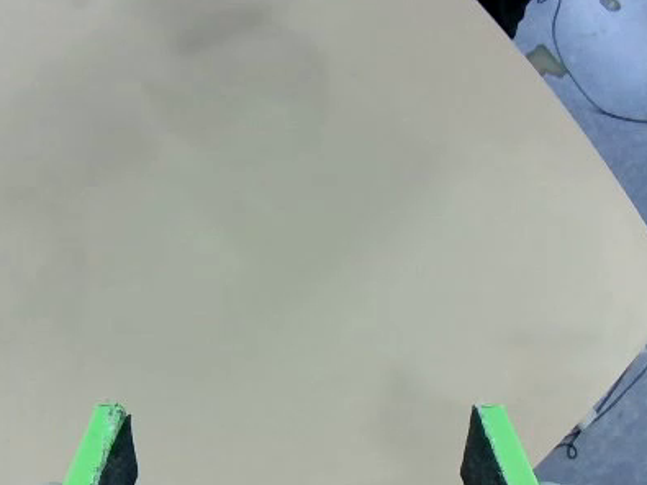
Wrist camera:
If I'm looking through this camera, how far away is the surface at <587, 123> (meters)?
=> 1.642 m.
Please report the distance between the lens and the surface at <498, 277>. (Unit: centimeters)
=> 47.0 cm.
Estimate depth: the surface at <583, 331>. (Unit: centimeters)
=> 47.7 cm.
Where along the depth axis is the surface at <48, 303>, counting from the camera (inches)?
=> 15.8 in.
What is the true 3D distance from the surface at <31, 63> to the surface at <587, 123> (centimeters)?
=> 160.2 cm.
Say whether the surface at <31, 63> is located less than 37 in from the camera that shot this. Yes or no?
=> Yes.
